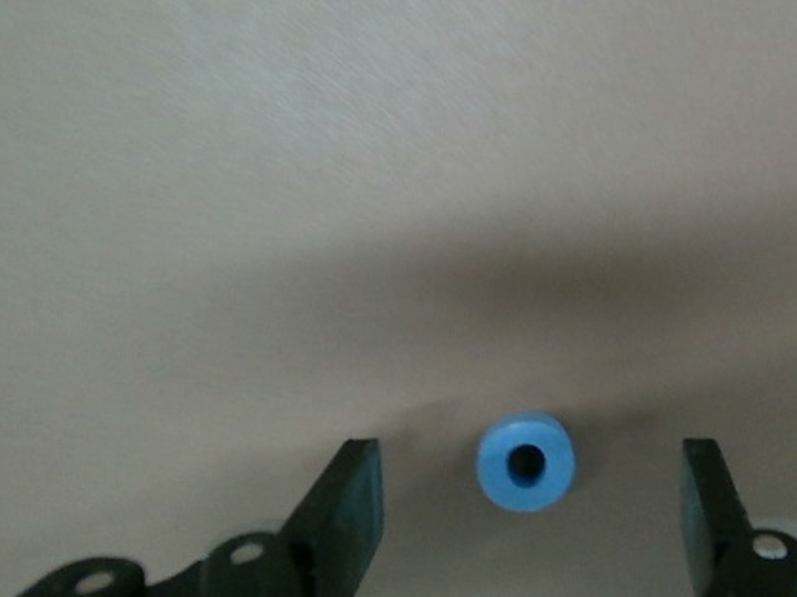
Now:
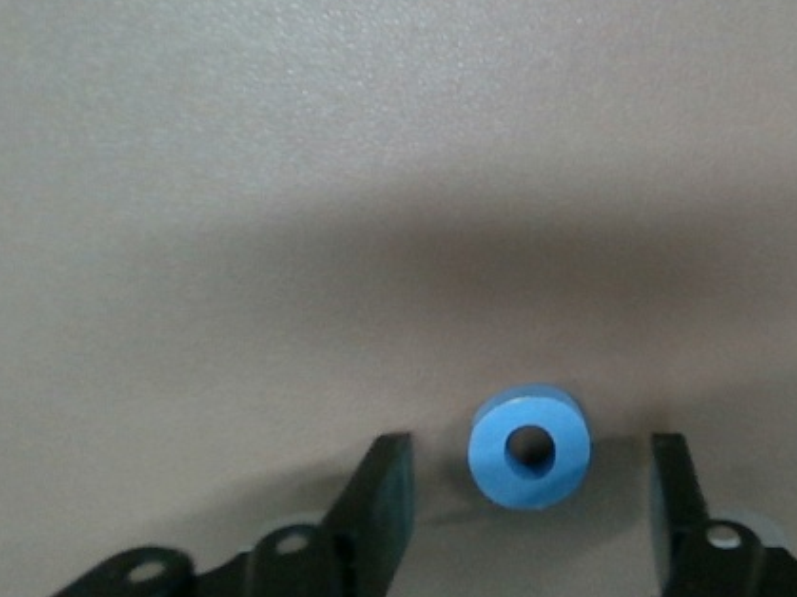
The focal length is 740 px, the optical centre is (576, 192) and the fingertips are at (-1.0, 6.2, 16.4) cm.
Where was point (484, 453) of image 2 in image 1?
[488, 465]
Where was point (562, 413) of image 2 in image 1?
[552, 434]
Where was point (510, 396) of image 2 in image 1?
[510, 421]
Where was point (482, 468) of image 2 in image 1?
[486, 477]
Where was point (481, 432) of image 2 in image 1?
[486, 449]
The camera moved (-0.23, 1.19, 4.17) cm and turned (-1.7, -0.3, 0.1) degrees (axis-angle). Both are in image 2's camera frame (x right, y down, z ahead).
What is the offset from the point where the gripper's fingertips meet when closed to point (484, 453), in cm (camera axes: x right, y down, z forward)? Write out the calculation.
Match in image 1: (488, 465)
Lens distortion: small, but the shift is too small to rely on once the turn is undone
Estimated depth: about 15.0 cm
Right of the camera = (x - centre x) * depth / focal length = (484 - 576) * 15.0 / 740 = -1.9 cm
Down from the camera = (y - centre y) * depth / focal length = (453 - 192) * 15.0 / 740 = 5.3 cm
Offset = (right, down, depth) - fingertips = (-1.9, 5.3, 15.0) - (-1.0, 6.2, 16.4) = (-0.9, -0.9, -1.4) cm
Would the fingertips close on that exact spot? maybe
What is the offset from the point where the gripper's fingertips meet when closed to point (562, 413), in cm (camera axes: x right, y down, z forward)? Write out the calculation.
Match in image 1: (552, 434)
Lens distortion: small
Without the rotation = (552, 434) rotated by (1.7, 0.3, -0.1) degrees = (556, 410)
Parallax in x = 556 - 562 = -6 px, too small to triangulate
Estimated depth: about 15.2 cm
Right of the camera = (x - centre x) * depth / focal length = (562 - 576) * 15.2 / 740 = -0.3 cm
Down from the camera = (y - centre y) * depth / focal length = (413 - 192) * 15.2 / 740 = 4.5 cm
Offset = (right, down, depth) - fingertips = (-0.3, 4.5, 15.2) - (-1.0, 6.2, 16.4) = (0.7, -1.7, -1.2) cm
Would the fingertips close on that exact spot? maybe
